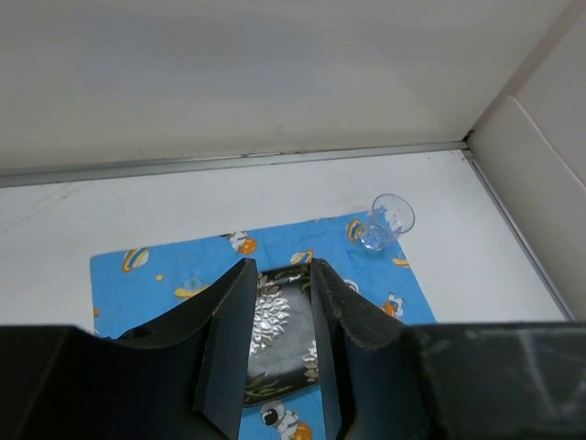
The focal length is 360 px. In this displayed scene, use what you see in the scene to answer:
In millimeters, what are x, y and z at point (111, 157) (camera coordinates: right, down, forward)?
(-342, -126, 660)

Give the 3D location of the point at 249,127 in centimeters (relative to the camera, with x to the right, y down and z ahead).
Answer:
(-9.0, -19.0, 70.1)

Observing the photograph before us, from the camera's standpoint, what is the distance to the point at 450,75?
2.435 feet

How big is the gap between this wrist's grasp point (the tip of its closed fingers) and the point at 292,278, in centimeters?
47.4

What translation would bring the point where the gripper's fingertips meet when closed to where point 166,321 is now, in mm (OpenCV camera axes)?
(-24, 6, -68)

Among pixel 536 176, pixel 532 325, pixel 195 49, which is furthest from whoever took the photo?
pixel 536 176

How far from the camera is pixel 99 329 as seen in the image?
1.715 ft

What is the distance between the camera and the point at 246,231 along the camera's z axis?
2.168ft

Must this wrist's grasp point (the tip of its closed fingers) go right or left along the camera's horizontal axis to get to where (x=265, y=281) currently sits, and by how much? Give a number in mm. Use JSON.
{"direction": "left", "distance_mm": 45}

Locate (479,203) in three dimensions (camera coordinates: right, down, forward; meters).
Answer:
(0.434, -0.052, 0.841)

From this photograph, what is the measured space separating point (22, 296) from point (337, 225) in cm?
53.2

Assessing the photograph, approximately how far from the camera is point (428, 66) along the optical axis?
704 millimetres

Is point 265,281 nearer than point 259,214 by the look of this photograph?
Yes

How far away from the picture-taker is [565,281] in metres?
0.778

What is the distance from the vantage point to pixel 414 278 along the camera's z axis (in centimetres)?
69.2

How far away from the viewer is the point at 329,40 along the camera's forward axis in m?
0.589

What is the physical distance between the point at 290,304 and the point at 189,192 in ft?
0.925

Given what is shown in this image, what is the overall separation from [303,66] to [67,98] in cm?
37.8

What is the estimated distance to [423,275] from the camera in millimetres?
701

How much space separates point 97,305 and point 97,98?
32.0 centimetres

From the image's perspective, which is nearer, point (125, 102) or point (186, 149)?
point (125, 102)

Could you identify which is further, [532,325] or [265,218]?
[265,218]

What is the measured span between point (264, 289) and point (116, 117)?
14.84 inches

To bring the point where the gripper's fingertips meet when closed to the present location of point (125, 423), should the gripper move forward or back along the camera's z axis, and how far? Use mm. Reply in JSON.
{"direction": "back", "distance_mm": 106}

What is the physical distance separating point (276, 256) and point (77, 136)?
15.63 inches

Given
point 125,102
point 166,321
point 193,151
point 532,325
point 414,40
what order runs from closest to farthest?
point 532,325, point 166,321, point 125,102, point 414,40, point 193,151

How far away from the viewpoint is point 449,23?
628 mm
